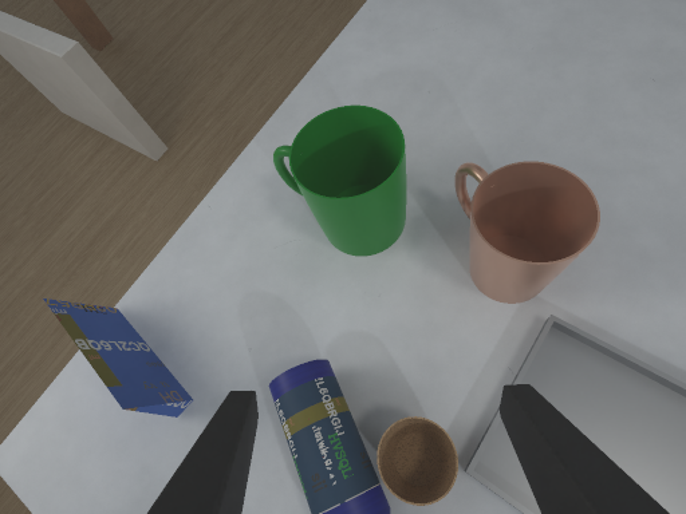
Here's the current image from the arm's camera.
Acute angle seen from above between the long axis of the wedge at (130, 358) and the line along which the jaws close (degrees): 44
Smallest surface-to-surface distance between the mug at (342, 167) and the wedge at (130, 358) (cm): 20
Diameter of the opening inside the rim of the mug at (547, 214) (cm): 8
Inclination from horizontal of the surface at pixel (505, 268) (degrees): 86
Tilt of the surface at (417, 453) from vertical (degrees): 90
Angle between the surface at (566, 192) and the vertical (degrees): 4
